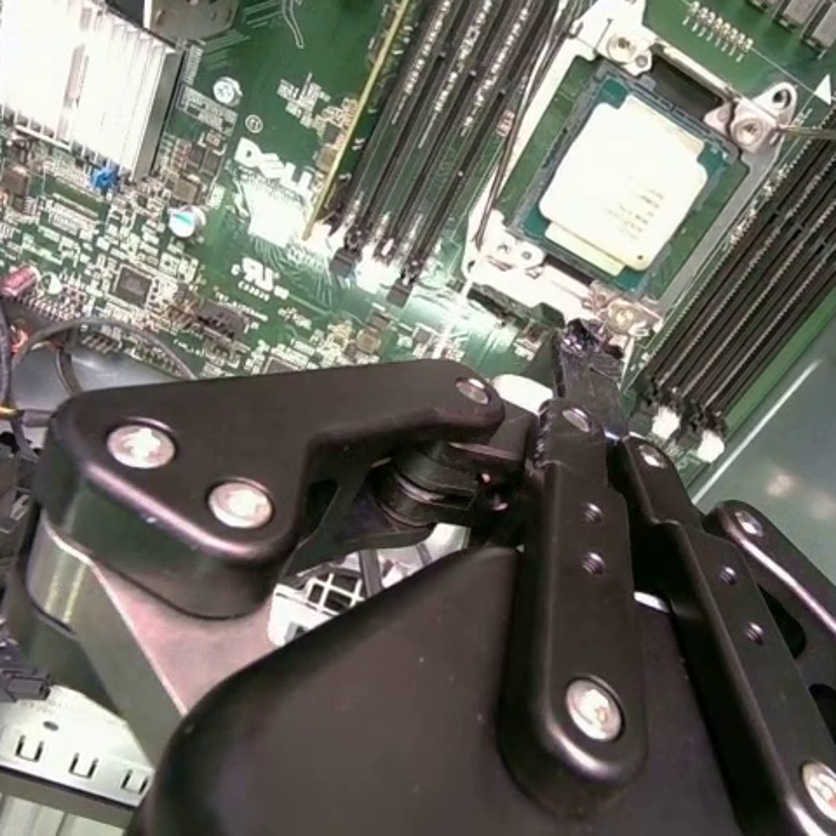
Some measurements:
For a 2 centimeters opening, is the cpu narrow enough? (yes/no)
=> no
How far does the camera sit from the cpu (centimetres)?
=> approximately 21.5 centimeters
